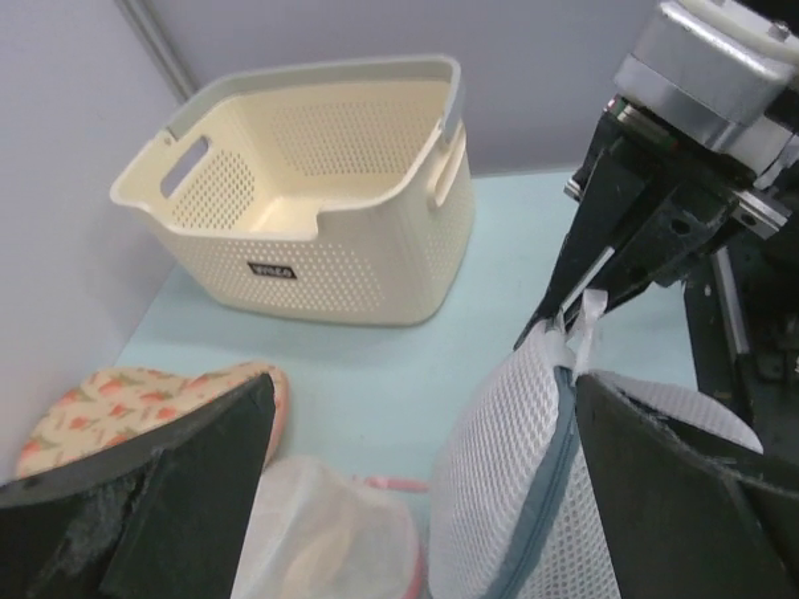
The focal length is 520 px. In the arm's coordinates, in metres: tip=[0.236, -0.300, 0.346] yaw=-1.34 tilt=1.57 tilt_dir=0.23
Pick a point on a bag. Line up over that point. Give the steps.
Bag: at (331, 553)
Spot straight below the gripper: (476, 500)
Offset right in the picture: about -0.147 m
Offset up in the picture: about 0.039 m (measured parallel to the ground, though from here the point appears below the landing spot)
Picture right, in the arm's axes = (cos(yaw), sin(yaw)) = (cos(-1.34), sin(-1.34)) = (0.229, -0.973)
Picture up, in the arm's axes = (-sin(yaw), cos(yaw)) = (0.973, 0.229)
Move = offset right * picture right + offset up * picture up = -0.147 * (0.229, -0.973) + 0.039 * (0.973, 0.229) = (0.004, 0.152) m
Target = tip + move = (0.236, -0.300) + (0.004, 0.152) = (0.240, -0.148) m
Length of the move = sqrt(0.004^2 + 0.152^2) = 0.152 m
Lined up before the move (within 0.02 m)? 0.152 >= 0.02, so no
